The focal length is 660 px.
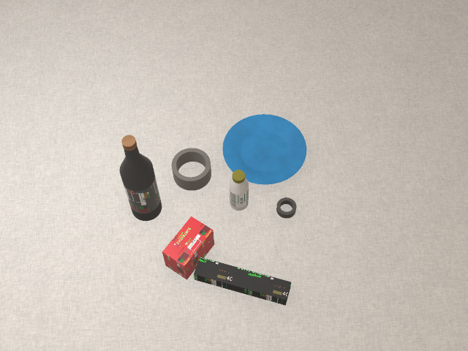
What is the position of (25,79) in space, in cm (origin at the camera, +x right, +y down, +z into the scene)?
(-59.2, -27.3, 187.7)

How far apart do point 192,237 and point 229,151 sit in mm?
300

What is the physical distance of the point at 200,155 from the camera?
168.6cm

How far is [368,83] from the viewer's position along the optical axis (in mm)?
1851

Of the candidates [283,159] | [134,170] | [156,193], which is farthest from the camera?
[283,159]

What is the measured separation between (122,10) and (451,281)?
1224 mm

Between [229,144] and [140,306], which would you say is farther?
[229,144]

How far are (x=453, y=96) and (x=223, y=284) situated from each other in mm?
843

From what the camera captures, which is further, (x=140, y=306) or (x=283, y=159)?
(x=283, y=159)

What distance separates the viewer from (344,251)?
1.590 m

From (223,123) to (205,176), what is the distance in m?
0.201

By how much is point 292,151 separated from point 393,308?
477 mm

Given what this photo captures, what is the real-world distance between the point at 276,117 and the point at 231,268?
45.9 centimetres

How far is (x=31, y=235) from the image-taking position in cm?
162.5

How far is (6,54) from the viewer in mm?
1925

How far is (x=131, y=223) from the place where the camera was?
1637 millimetres

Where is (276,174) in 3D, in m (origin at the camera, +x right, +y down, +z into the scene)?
(0.108, -0.003, 1.691)

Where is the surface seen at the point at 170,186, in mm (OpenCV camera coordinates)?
(-164, 29, 1689)

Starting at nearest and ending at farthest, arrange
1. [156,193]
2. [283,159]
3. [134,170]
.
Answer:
[134,170]
[156,193]
[283,159]

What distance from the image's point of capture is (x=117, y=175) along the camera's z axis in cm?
170.9

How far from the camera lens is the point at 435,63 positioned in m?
1.884

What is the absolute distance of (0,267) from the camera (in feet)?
5.190
